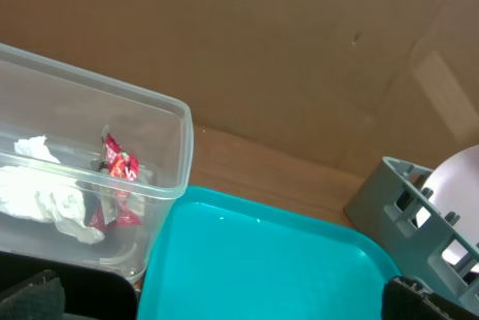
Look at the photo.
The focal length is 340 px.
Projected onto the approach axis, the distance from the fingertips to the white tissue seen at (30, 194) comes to 17.0 centimetres.
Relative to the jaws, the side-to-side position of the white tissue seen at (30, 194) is 16.2 centimetres left.
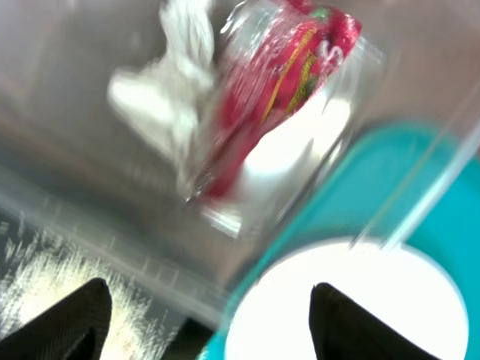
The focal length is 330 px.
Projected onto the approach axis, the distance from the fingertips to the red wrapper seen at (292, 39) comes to 13.1 centimetres.
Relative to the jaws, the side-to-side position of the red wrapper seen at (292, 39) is 4.6 centimetres right.
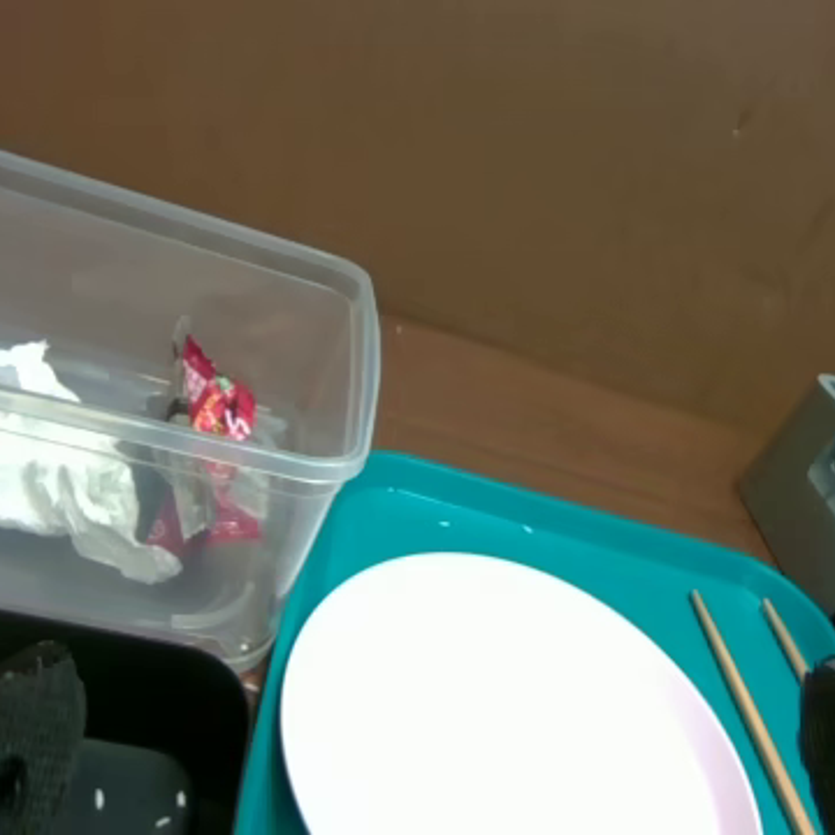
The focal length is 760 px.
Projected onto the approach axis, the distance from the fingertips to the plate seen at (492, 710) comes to 14.8 centimetres.
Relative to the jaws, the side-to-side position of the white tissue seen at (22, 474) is 15.7 centimetres left.
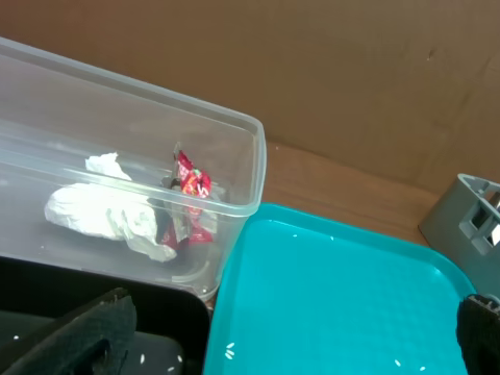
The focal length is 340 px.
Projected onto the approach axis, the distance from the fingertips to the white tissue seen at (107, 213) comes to 17.0 centimetres.
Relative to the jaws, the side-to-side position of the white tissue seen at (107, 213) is 15.7 centimetres left.
